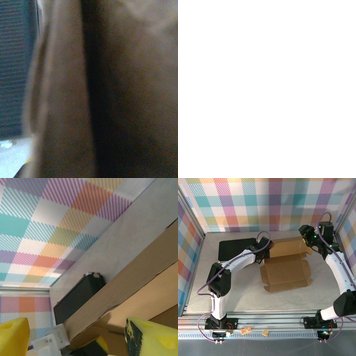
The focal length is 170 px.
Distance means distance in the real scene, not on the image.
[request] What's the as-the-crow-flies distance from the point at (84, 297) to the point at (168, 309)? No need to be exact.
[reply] 26 cm
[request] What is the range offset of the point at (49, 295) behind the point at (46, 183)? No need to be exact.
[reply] 58 cm
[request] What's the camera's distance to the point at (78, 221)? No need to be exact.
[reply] 52 cm
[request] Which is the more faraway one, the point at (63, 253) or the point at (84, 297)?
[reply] The point at (63, 253)
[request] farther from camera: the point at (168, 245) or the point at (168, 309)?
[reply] The point at (168, 309)
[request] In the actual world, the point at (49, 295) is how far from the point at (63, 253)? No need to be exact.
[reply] 40 cm
